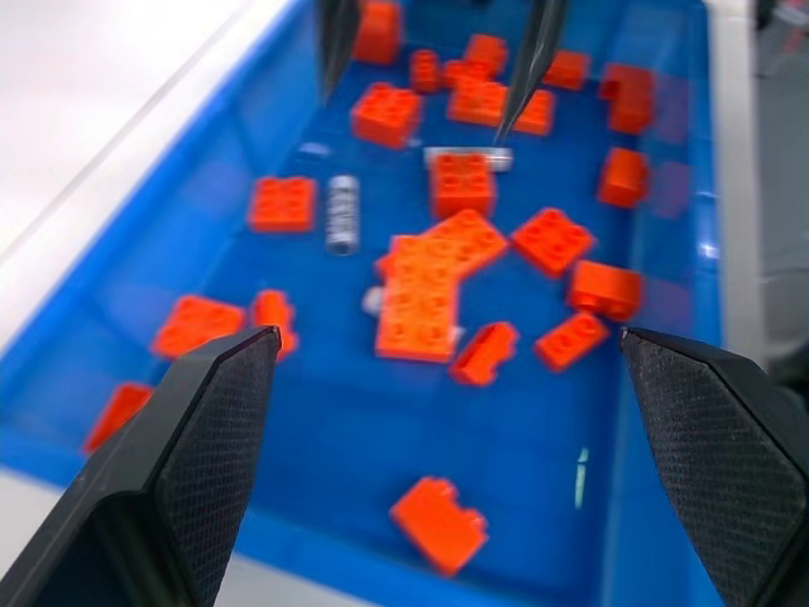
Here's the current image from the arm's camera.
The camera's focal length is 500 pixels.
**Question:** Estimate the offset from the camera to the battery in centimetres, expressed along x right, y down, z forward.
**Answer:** (-3.2, -6.4, 26.6)

